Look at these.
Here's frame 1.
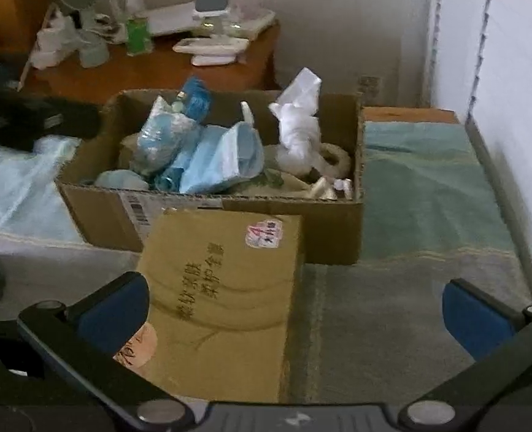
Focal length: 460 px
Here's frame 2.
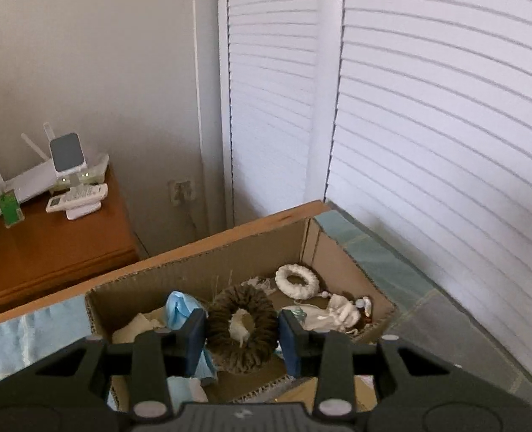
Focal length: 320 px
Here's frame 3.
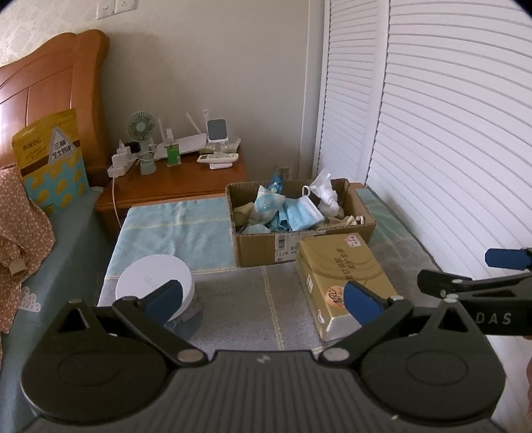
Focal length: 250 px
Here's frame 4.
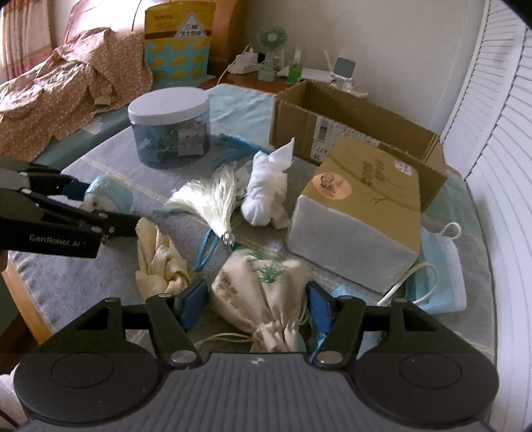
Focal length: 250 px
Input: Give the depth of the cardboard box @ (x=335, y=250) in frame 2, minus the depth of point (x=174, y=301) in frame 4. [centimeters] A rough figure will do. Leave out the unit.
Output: 20
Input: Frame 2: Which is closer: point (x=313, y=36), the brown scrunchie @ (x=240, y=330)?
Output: brown scrunchie @ (x=240, y=330)
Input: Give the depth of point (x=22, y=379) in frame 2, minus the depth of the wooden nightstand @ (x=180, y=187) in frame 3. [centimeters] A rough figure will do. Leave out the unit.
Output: -64
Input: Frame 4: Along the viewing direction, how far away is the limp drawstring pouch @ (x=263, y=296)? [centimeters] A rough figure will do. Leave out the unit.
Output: 13
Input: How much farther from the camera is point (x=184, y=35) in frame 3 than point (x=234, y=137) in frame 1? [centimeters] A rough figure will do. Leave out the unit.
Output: 36
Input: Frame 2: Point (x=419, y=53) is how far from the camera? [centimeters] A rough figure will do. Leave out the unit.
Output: 29
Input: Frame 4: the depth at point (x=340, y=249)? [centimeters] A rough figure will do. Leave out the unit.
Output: 18
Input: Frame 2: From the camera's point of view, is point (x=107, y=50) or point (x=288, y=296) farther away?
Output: point (x=107, y=50)
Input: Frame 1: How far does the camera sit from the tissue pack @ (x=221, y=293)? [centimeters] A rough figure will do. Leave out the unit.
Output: 24
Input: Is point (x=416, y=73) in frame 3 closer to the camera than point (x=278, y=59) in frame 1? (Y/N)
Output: Y
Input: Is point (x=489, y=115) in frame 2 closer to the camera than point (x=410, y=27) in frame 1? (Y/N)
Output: Y
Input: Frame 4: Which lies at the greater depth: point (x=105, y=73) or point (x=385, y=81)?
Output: point (x=385, y=81)
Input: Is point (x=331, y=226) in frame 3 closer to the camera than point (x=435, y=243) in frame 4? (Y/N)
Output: N
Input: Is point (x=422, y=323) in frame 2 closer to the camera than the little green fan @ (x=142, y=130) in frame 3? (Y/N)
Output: Y
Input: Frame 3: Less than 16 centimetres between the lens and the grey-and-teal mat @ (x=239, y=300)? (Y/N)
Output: N
